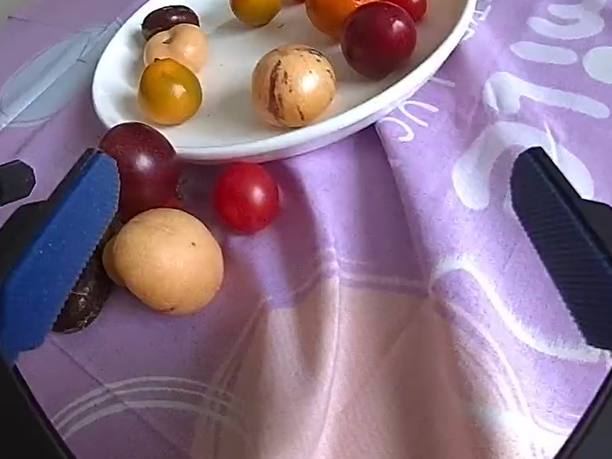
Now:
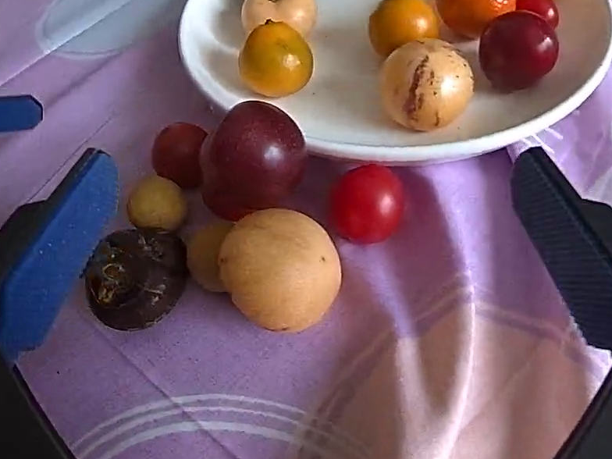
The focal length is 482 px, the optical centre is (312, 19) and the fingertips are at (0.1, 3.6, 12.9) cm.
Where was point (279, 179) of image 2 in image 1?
[149, 182]
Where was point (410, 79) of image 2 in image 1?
[268, 82]
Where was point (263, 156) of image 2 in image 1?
[135, 165]
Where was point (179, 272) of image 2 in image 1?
[102, 276]
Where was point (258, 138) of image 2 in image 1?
[130, 152]
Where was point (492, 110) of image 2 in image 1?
[358, 97]
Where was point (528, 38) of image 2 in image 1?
[378, 25]
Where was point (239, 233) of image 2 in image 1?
[127, 229]
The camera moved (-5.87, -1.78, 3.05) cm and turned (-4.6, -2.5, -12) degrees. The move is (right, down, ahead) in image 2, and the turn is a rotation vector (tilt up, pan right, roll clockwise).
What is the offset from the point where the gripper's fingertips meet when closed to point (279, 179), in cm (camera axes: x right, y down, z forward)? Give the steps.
In image 1: (149, 182)
Lens distortion: too large to triangulate
Depth by eye ≈ 15.5 cm
Right of the camera ≈ -1.1 cm
Down from the camera ≈ 5.4 cm
Offset = (right, down, depth) − fingertips = (-1.1, 5.4, 15.5) − (0.1, 3.6, 12.9) = (-1.2, 1.8, 2.6) cm
If I closed now, would that point be between the fingertips? no
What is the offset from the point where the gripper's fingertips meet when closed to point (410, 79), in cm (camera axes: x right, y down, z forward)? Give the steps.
In image 1: (268, 82)
Lens distortion: small
With the camera's turn undone = (268, 82) rotated by (4.6, 2.5, 12) degrees = (281, 35)
Shift in x = 281 − 410 = -129 px
Pixels from centre = 281 − 312 = -31 px
Depth = (focal length × move right − pixels from centre × move ahead) / shift = (482 × (-5.87) − (-31) × 3.05) / (-129) = (-2829.34 − (-94.55)) / (-129) = -2734.79 / (-129) = 21.2 cm
Right of the camera = (x − centre x) × depth / focal length = (410 − 312) × 21.2 / 482 = 4.3 cm
Down from the camera = (y − centre y) × depth / focal length = (79 − 19) × 21.2 / 482 = 2.6 cm
Offset = (right, down, depth) − fingertips = (4.3, 2.6, 21.2) − (0.1, 3.6, 12.9) = (4.2, -1.0, 8.3) cm
If I closed now, would that point be between the fingertips? no
